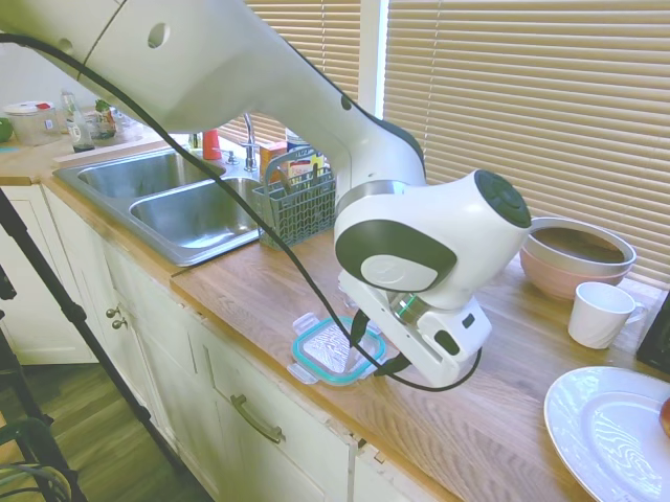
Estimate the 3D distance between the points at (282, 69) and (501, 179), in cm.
21.3
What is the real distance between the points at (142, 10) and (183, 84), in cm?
3.9
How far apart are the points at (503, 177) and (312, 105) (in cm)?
18.6
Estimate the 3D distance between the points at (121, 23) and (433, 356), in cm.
43.0
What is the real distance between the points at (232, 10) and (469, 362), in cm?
40.6
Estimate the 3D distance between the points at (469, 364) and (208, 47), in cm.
40.3
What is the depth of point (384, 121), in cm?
42.6
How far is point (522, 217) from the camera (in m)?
0.346
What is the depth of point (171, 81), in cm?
23.4
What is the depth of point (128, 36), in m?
0.215
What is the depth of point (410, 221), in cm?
34.5
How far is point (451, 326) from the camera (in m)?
0.434
